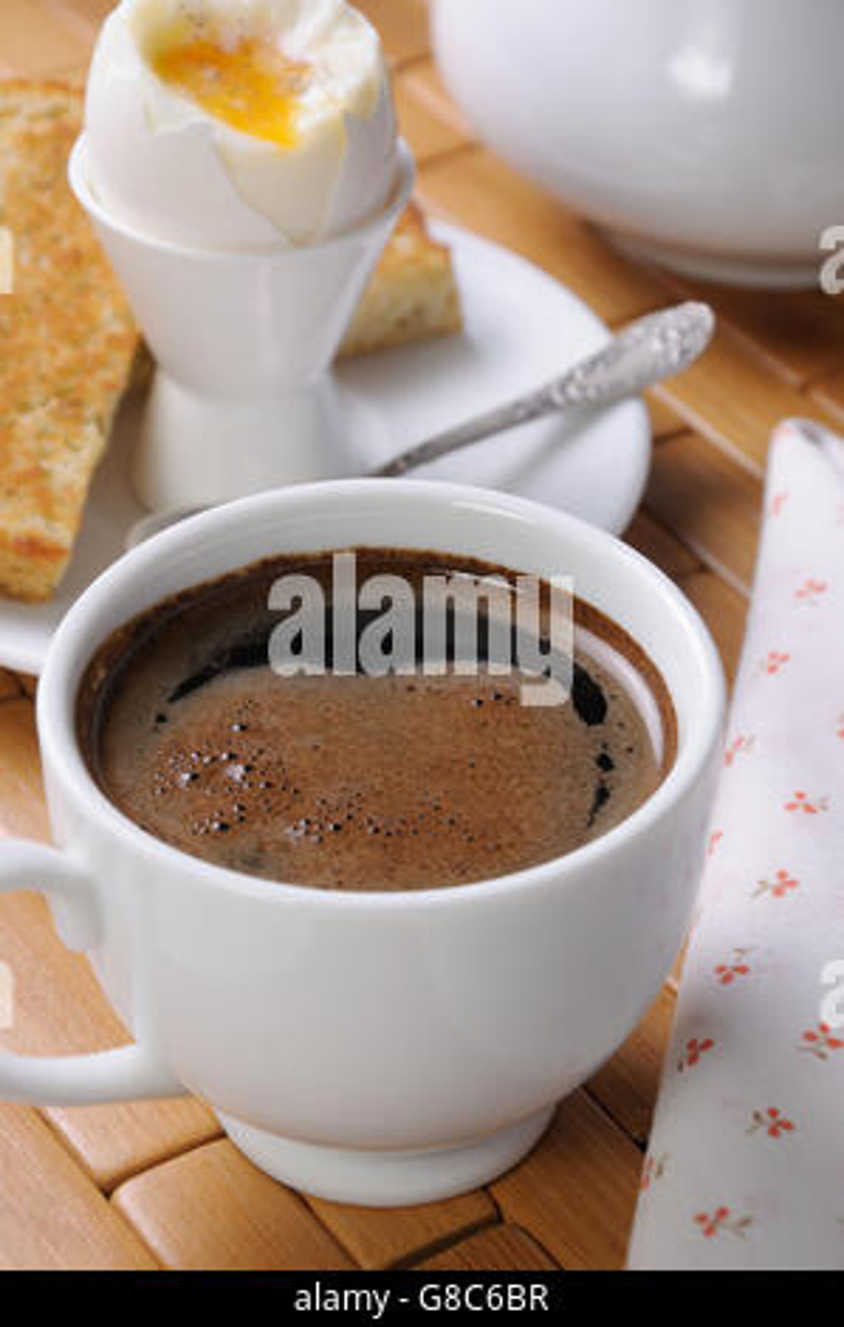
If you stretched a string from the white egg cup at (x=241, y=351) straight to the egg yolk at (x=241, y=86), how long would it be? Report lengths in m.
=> 0.041 m
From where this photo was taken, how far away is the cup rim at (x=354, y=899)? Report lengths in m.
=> 0.362 m
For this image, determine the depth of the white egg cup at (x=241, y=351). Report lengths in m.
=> 0.493 m
